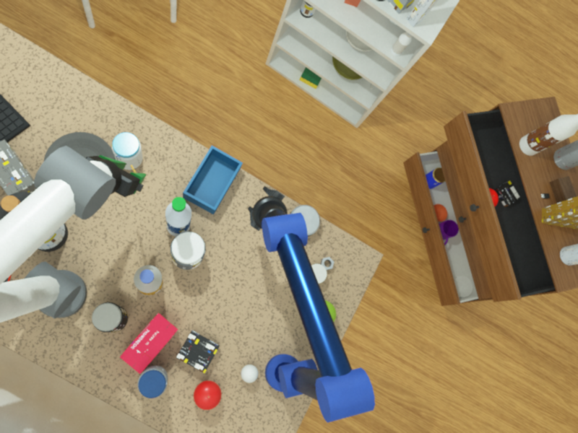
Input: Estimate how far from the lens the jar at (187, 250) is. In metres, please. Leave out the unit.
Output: 1.202
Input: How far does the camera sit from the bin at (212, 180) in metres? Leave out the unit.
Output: 1.357
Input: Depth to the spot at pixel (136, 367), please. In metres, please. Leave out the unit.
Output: 1.146
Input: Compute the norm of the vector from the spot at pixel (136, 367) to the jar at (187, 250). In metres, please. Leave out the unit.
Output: 0.288
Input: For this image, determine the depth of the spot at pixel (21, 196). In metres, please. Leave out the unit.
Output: 0.992
